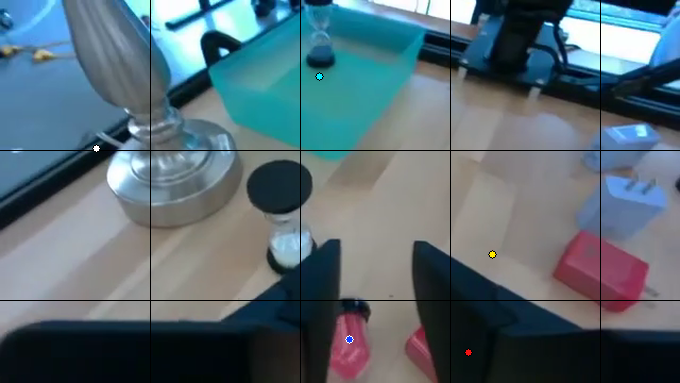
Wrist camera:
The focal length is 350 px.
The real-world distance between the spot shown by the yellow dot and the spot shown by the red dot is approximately 28.2 centimeters.
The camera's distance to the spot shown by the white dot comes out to 38.5 centimeters.
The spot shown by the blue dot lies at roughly 23.8 centimeters from the camera.
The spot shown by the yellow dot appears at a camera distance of 32.3 centimeters.
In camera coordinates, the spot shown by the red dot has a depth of 6.7 centimeters.
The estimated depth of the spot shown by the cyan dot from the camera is 52.1 centimeters.
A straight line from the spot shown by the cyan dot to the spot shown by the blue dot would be 40.0 centimeters long.
